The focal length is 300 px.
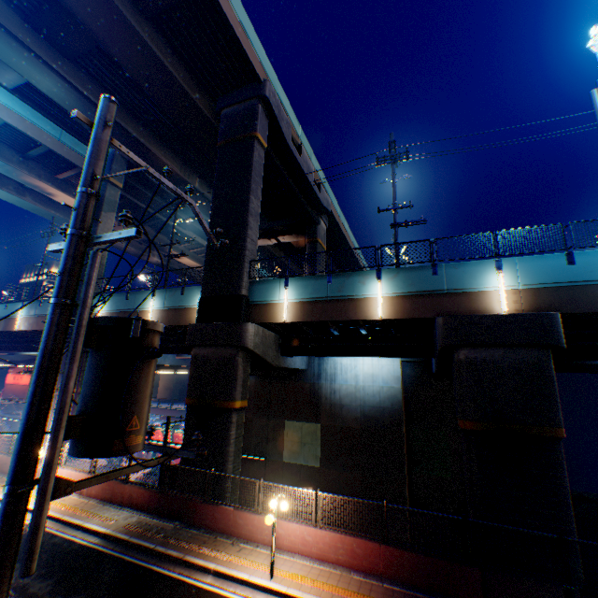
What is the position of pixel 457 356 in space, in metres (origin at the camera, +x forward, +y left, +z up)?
(12.35, -6.54, -2.37)

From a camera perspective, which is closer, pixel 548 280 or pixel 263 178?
pixel 548 280

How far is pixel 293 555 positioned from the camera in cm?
1116

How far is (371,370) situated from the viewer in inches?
887

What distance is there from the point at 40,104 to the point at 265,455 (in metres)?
31.9

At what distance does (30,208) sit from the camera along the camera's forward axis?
32.8 m

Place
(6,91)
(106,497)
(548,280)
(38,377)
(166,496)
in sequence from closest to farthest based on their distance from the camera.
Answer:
(38,377) < (548,280) < (166,496) < (106,497) < (6,91)

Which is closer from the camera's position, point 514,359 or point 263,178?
point 514,359

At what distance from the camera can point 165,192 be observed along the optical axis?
30188 millimetres

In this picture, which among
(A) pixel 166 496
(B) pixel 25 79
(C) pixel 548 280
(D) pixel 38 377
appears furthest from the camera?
(B) pixel 25 79

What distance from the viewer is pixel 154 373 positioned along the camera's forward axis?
13.1 ft

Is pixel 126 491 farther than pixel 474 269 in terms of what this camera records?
Yes

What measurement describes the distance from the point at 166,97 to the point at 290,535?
25.7m

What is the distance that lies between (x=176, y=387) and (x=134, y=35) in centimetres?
6660

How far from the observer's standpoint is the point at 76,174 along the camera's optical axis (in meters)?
28.8

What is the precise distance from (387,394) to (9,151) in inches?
1464

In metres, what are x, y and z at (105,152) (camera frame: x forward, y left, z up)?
(3.77, 2.44, 1.84)

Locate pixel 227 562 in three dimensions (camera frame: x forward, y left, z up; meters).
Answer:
(10.61, 2.54, -9.37)

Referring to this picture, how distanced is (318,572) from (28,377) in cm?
5996

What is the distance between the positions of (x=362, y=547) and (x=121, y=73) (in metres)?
29.4

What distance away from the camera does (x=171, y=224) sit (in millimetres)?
38312

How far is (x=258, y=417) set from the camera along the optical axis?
24969 mm

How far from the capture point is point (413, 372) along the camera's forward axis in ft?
76.9
